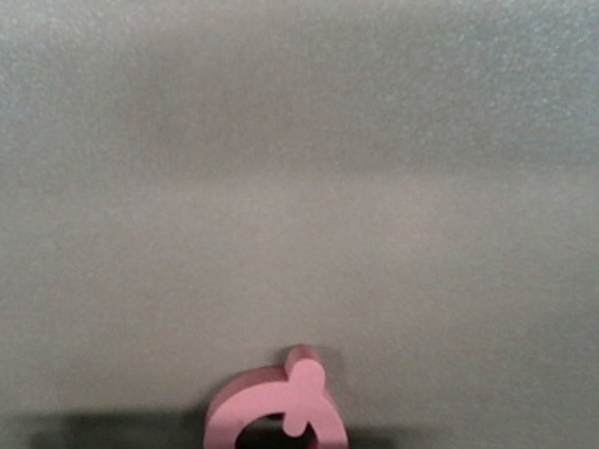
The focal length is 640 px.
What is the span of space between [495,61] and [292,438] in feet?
0.308

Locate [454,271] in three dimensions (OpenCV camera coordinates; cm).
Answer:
(3.3, 1.0, 14.1)

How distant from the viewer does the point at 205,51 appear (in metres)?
0.127

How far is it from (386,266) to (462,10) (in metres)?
0.054

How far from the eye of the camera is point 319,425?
0.460 feet

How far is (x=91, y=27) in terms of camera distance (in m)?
0.124

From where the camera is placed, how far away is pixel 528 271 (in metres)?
0.142

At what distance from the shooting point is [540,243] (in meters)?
0.141

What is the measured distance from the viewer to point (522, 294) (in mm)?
143

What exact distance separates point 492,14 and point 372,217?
0.046m

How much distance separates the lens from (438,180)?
0.136 meters

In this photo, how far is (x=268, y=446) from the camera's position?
0.150 m

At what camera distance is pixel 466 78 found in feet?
0.431

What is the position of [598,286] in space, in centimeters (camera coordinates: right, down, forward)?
(6.5, 1.4, 14.4)

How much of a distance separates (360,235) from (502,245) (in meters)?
0.031

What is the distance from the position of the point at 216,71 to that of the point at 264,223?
33 millimetres

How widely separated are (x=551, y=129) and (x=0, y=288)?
121 mm

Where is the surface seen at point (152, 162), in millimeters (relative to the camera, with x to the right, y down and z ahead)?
(-30, -13, 131)
